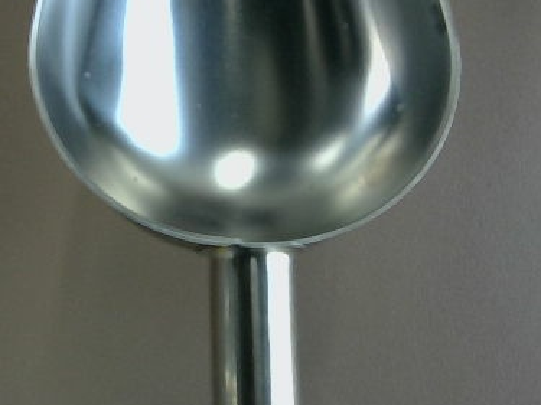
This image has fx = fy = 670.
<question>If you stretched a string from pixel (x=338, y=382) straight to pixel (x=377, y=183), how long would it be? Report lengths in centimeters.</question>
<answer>12.8 cm</answer>
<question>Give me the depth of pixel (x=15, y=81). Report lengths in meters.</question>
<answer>0.261 m</answer>
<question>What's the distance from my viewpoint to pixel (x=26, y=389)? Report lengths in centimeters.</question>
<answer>24.7 cm</answer>
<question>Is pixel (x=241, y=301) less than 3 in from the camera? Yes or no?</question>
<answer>no</answer>
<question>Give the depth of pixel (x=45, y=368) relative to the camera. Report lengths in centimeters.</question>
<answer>24.8 cm</answer>
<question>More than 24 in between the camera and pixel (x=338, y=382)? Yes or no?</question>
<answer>no</answer>
